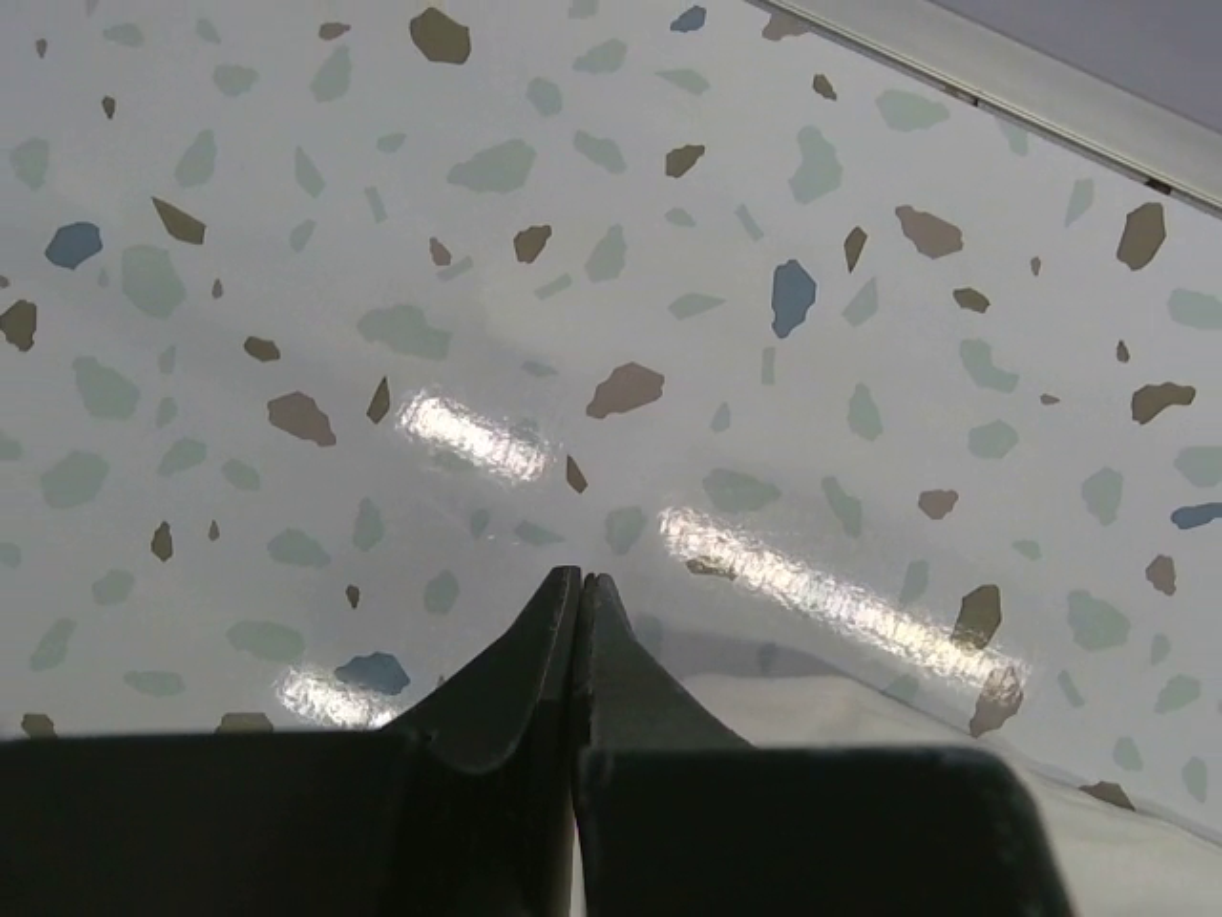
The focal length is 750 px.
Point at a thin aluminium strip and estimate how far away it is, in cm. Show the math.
Location: (919, 37)
Edge pixels: (990, 106), (1019, 43)
Size in pixels = √((1019 - 990)² + (106 - 43)²) = 69 px
Real size ≈ 1.8 cm
Distance = focal length · real size / size in pixels = 750 · 1.8 / 69 = 19.6 cm
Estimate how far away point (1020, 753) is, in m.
0.203
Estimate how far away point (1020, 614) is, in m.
0.204
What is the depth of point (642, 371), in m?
0.206
